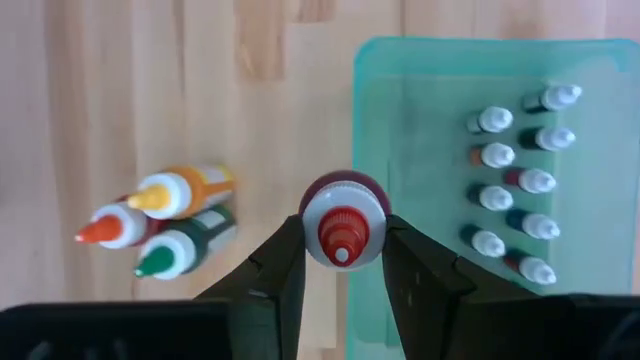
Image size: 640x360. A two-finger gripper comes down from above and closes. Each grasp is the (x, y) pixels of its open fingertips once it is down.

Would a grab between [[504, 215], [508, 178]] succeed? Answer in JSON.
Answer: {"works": false, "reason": "slips"}

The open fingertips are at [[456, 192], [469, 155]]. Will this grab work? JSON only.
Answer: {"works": false, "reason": "slips"}

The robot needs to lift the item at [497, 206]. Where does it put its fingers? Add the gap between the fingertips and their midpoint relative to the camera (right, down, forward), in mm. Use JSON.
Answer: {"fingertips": [[481, 213], [485, 176]], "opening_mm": 31, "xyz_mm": [135, 14, 265]}

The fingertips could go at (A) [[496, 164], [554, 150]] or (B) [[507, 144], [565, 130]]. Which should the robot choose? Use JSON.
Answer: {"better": "B", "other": "blocked"}

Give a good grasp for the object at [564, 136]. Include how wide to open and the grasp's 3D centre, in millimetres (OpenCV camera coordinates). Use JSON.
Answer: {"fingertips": [[518, 123], [555, 154]], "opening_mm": 39, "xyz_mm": [175, -31, 258]}

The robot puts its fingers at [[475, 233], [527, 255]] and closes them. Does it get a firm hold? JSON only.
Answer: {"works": false, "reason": "finger_hits_object"}

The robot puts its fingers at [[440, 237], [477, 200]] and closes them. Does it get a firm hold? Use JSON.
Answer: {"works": false, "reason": "misses"}

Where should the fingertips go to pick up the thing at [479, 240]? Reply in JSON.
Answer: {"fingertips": [[463, 257], [487, 216]]}

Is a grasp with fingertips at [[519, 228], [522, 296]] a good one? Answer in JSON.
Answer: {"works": false, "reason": "blocked"}

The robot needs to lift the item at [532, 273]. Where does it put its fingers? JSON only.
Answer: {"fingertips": [[506, 274], [536, 251]]}

